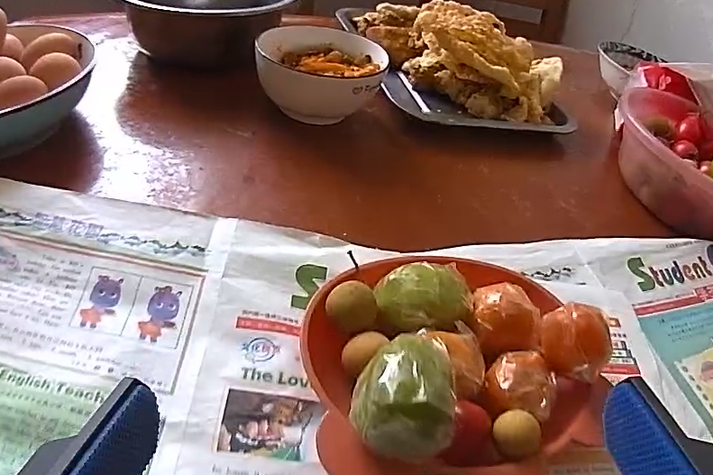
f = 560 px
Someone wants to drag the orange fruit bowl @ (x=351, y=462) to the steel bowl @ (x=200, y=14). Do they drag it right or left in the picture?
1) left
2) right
1)
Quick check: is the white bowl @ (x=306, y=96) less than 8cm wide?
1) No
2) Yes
1)
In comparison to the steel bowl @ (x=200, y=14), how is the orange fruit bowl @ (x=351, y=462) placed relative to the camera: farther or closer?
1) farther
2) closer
2)
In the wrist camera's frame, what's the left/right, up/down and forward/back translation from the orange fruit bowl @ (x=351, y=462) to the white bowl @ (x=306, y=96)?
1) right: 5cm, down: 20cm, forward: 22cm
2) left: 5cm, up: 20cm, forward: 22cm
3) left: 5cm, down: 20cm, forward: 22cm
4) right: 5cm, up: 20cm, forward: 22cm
2)
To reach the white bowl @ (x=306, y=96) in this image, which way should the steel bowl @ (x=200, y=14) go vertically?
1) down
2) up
1)
